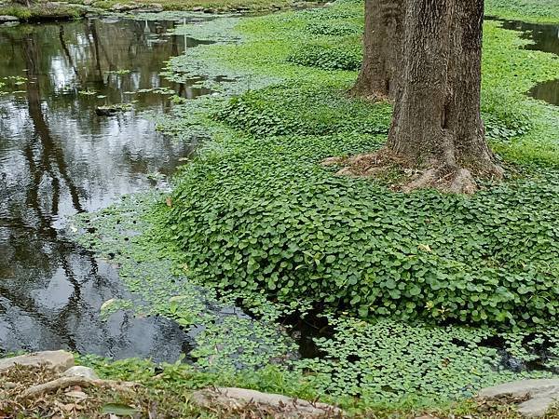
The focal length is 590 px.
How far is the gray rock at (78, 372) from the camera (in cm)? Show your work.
Endpoints: (62, 374), (98, 378)
Physical size ≈ 22.3 cm
Size in the image = sqrt((98 - 62)^2 + (378 - 374)^2) = 36 px
Distance from the camera = focal length * physical size / size in the image = 590 * 22.3 / 36 = 365.5 cm
